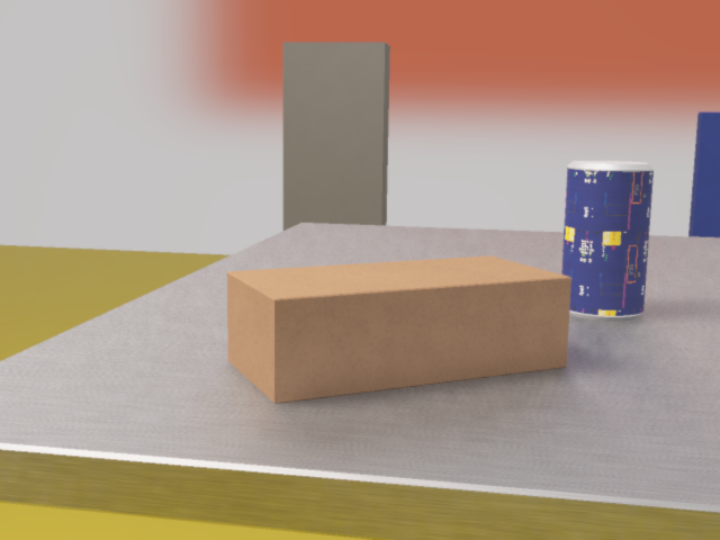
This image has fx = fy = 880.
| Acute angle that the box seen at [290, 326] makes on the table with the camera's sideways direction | 24° |
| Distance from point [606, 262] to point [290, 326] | 30.8 cm |
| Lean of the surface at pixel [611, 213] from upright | 0° |
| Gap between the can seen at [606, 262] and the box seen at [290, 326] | 9.8 cm |
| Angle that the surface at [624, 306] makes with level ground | 90° |
